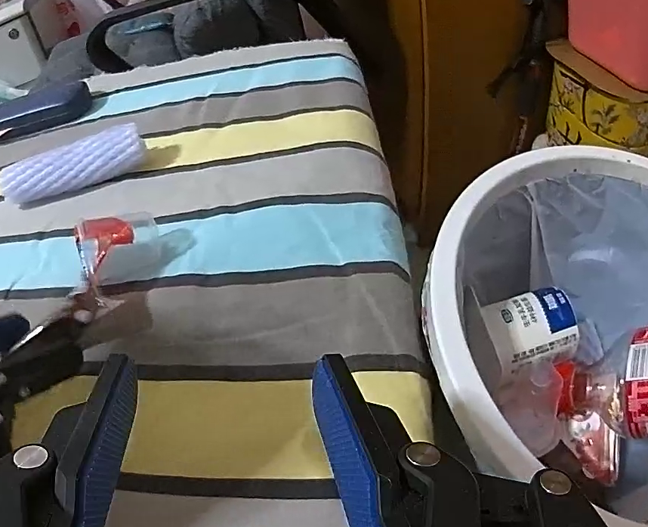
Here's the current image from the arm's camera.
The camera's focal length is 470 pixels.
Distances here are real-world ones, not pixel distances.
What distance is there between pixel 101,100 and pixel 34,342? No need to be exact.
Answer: 31 centimetres
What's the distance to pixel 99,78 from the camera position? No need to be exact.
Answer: 42 centimetres
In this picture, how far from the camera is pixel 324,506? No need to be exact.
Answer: 15 centimetres
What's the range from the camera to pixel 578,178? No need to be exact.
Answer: 27 centimetres
